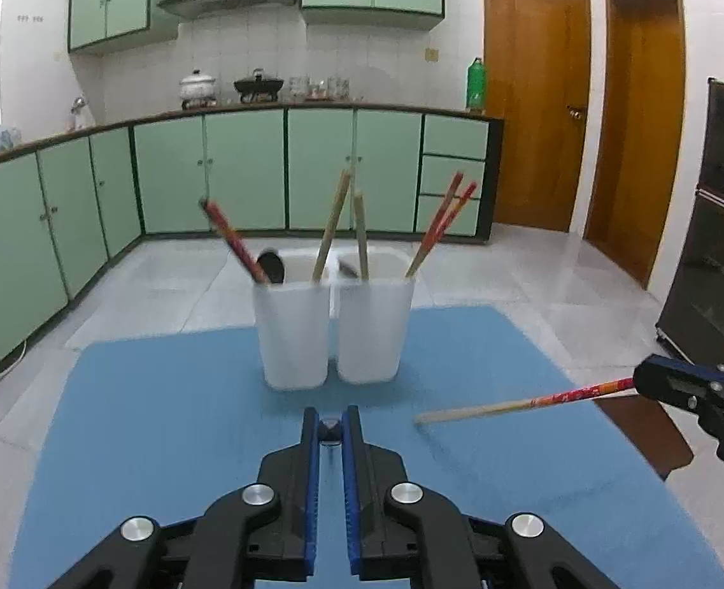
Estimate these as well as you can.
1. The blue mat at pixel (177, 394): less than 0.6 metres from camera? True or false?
True.
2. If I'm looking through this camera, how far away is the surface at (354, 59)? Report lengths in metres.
2.22
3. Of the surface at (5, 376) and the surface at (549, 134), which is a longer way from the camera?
surface at (549, 134)
